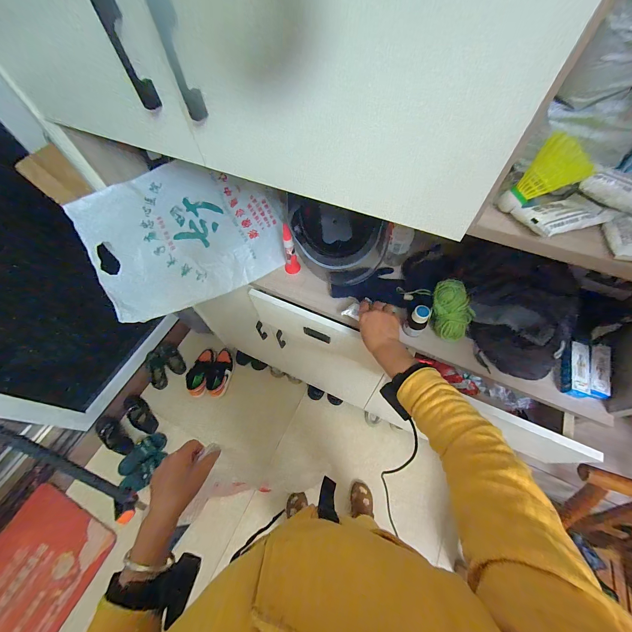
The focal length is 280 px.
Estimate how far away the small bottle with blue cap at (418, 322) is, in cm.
59.1
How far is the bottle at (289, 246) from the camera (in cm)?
67.3
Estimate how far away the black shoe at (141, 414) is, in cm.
147.9
